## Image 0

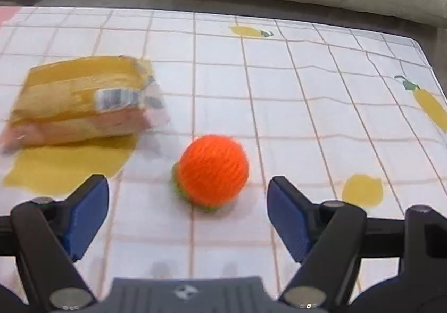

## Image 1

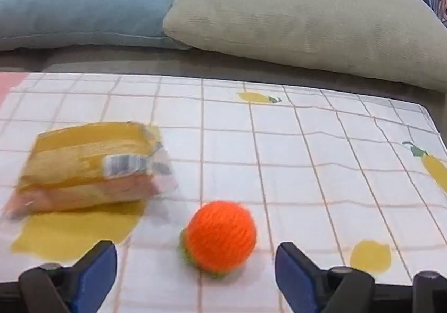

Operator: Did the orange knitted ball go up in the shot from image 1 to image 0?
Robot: yes
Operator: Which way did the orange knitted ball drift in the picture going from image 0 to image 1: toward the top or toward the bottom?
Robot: toward the bottom
